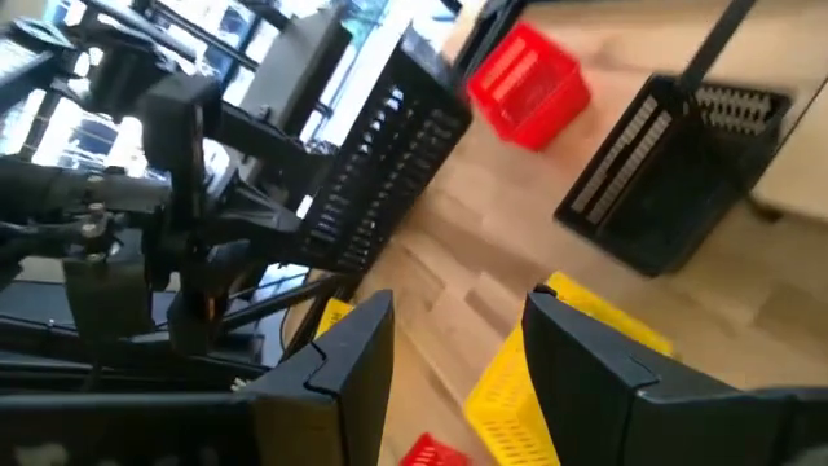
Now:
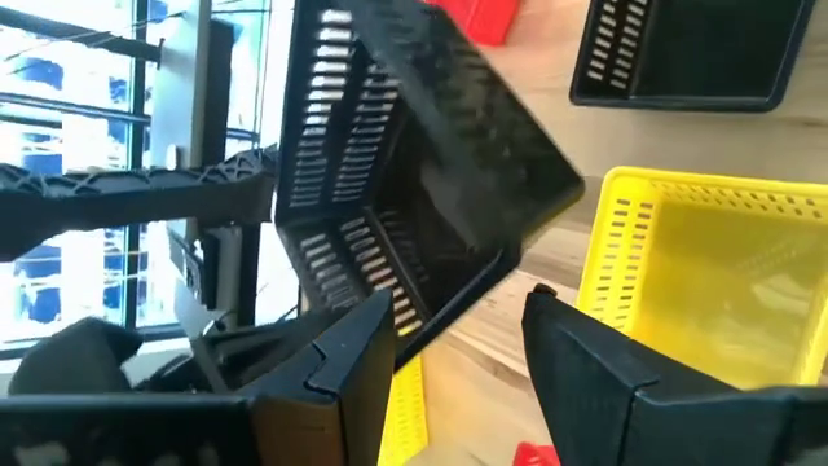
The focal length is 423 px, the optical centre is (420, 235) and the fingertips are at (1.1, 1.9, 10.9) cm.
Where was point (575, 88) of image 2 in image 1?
[558, 210]
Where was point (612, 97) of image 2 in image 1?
[581, 228]
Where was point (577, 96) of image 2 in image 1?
[557, 216]
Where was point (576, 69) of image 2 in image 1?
[564, 199]
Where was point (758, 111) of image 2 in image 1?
[650, 275]
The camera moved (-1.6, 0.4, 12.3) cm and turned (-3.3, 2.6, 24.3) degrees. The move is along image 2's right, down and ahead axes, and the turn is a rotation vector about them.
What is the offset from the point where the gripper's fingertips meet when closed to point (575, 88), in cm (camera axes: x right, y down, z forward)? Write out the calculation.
Same point in image 1: (558, 210)
Lens distortion: small
Corrected for the turn = (558, 210) rotated by (3.3, -2.6, -24.3) degrees = (511, 136)
Parallax in x = 511 - 575 = -64 px
Pixels from centre = 511 - 420 = 91 px
Depth = (focal length · move right - pixels from centre · move ahead) / parallax = (423 · (-1.6) - 91 · 12.3) / (-64) = (-676.8 - 1119.3) / (-64) = -1796.1 / (-64) = 28.1 cm
Right of the camera = (x - centre x) · depth / focal length = (575 - 420) · 28.1 / 423 = 10.3 cm
Down from the camera = (y - centre y) · depth / focal length = (88 - 235) · 28.1 / 423 = -9.8 cm
Offset = (right, down, depth) - fingertips = (10.3, -9.8, 28.1) - (1.1, 1.9, 10.9) = (9.2, -11.7, 17.2) cm
Between the fingers? no
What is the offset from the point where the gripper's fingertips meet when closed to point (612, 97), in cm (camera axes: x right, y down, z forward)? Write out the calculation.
Same point in image 1: (581, 228)
Lens distortion: small
Corrected for the turn = (581, 228) rotated by (3.3, -2.6, -24.3) degrees = (539, 143)
Parallax in x = 539 - 612 = -73 px
Pixels from centre = 539 - 420 = 119 px
Depth = (focal length · move right - pixels from centre · move ahead) / parallax = (423 · (-1.6) - 119 · 12.3) / (-73) = (-676.8 - 1463.7) / (-73) = -2140.5 / (-73) = 29.3 cm
Right of the camera = (x - centre x) · depth / focal length = (612 - 420) · 29.3 / 423 = 13.3 cm
Down from the camera = (y - centre y) · depth / focal length = (97 - 235) · 29.3 / 423 = -9.6 cm
Offset = (right, down, depth) - fingertips = (13.3, -9.6, 29.3) - (1.1, 1.9, 10.9) = (12.2, -11.5, 18.4) cm
Between the fingers? no
